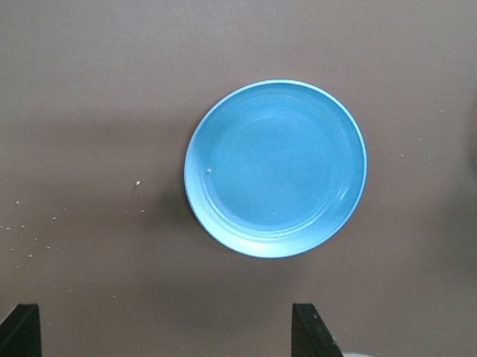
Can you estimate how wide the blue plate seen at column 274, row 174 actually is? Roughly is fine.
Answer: 20 centimetres
